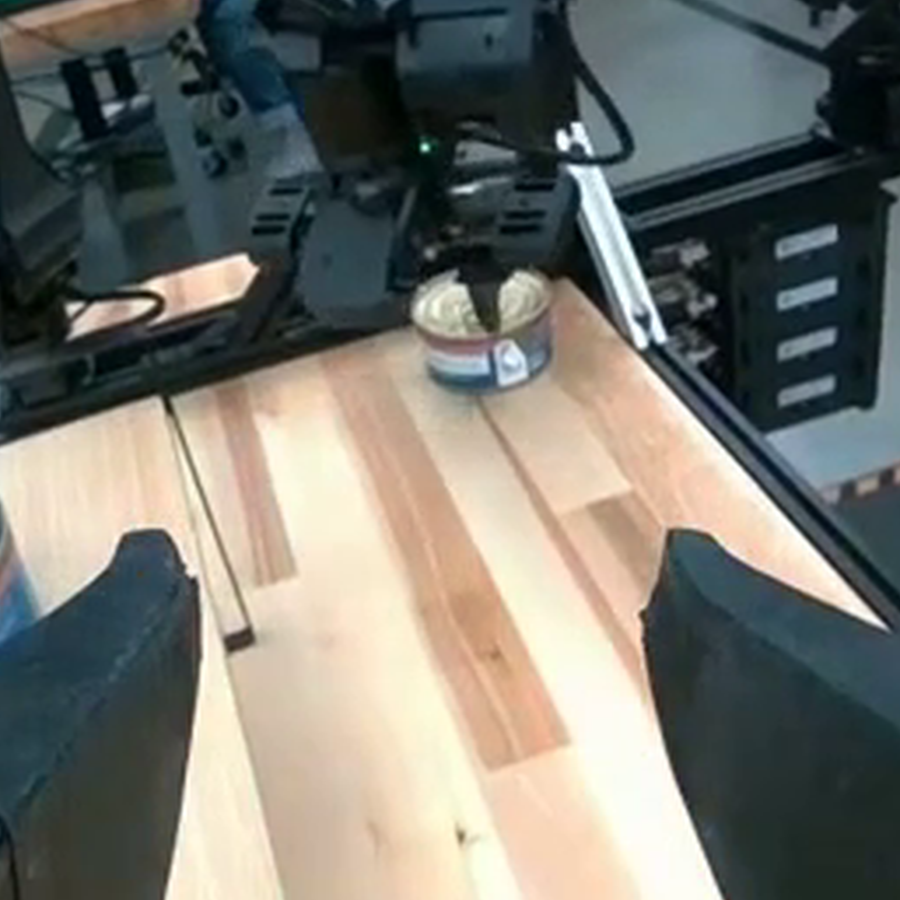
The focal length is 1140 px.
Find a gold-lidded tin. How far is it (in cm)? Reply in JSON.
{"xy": [481, 358], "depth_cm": 66.8}
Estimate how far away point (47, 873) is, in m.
0.06
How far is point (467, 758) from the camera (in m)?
0.47
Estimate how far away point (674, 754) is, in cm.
9.8
